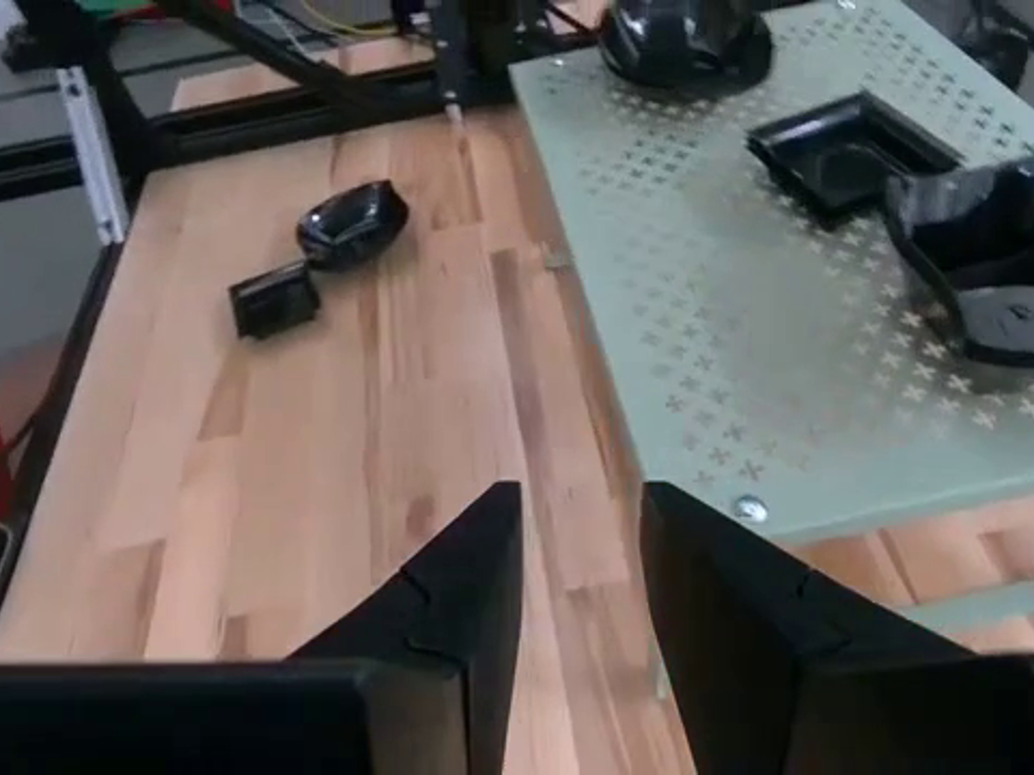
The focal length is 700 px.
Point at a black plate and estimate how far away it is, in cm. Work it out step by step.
Position in the image: (834, 149)
Edge pixels: (780, 185), (909, 122)
Size in pixels = √((909 − 780)² + (185 − 122)²) = 144 px
Actual size ≈ 6.2 cm
Distance = focal length × actual size / size in pixels = 700 × 6.2 / 144 = 30.1 cm
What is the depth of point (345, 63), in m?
0.776
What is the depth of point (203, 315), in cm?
54.0
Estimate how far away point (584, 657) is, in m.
0.344
